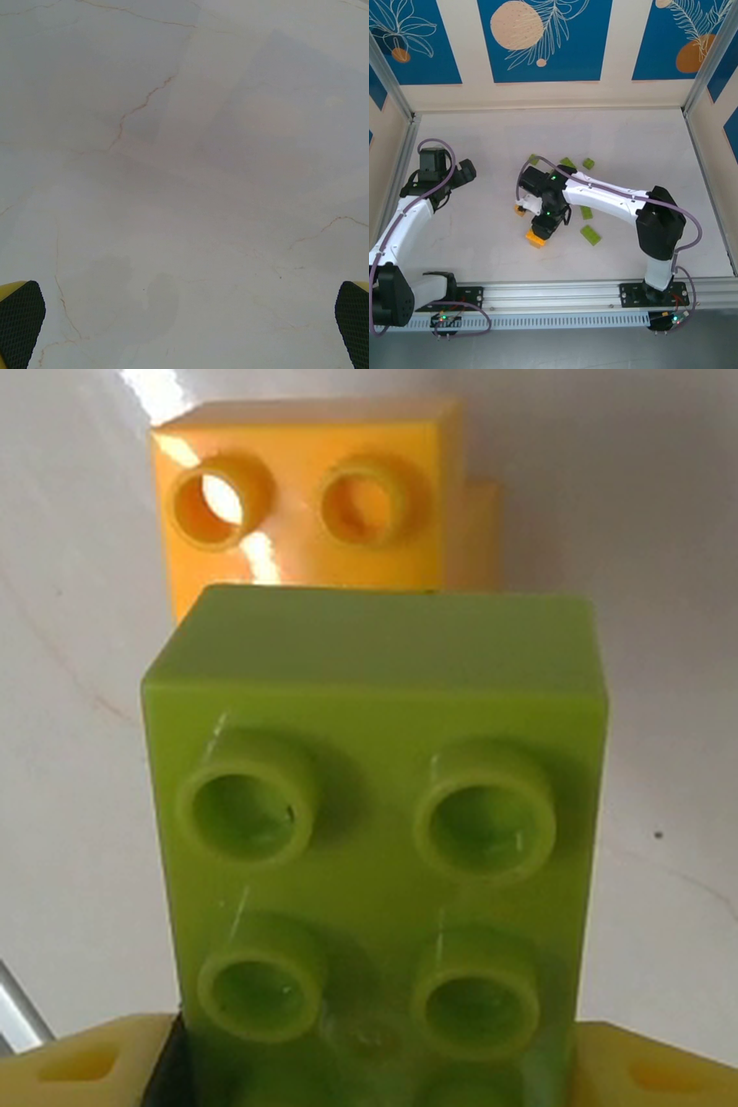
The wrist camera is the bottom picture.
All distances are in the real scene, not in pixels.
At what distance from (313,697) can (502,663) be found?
0.014 metres

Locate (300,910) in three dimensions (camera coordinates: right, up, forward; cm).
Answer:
(-0.5, -1.3, 7.9)

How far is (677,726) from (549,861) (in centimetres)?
10.4

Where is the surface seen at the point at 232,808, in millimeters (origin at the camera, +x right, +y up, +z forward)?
(-10, -5, 76)

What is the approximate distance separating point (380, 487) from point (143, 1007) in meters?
0.147

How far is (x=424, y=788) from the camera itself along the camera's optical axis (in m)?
0.073

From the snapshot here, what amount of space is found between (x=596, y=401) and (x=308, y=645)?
9.8cm

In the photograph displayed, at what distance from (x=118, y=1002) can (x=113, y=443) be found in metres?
0.118

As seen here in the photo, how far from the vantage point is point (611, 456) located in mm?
157

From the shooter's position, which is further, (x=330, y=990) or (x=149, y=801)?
(x=149, y=801)

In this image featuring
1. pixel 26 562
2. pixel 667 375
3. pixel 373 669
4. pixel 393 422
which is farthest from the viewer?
pixel 26 562

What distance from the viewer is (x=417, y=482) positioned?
0.368ft

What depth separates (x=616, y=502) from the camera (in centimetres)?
15.9

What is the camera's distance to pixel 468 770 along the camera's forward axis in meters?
0.068

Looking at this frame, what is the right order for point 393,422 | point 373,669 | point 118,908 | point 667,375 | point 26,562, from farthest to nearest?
point 118,908 → point 26,562 → point 667,375 → point 393,422 → point 373,669

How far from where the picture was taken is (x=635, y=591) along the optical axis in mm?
164

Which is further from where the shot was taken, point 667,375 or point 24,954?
point 24,954

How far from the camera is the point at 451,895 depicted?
3.02 inches

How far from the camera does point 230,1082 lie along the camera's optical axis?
0.290 feet

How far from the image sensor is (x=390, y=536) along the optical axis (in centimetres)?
11.4

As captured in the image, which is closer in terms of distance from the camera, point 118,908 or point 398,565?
point 398,565

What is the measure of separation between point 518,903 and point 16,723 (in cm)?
14.8

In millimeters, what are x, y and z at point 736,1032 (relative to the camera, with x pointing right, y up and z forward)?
(68, -54, 190)
